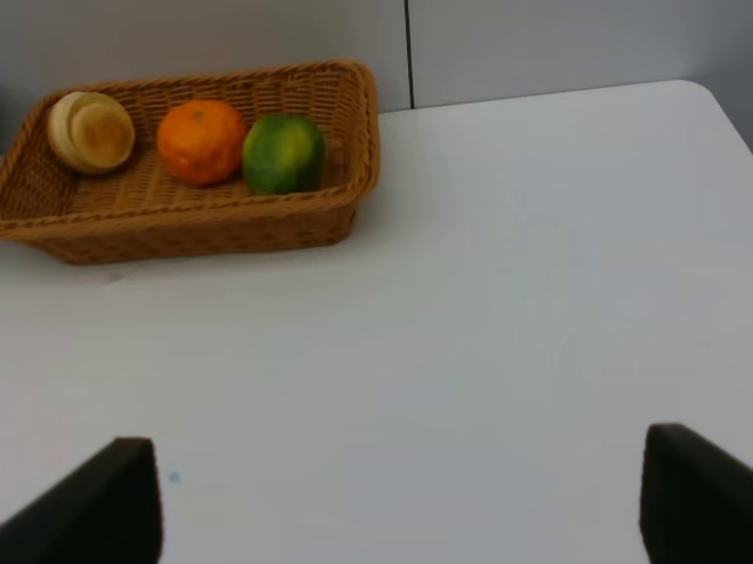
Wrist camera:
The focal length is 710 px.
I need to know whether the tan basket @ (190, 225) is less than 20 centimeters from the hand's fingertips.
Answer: No.
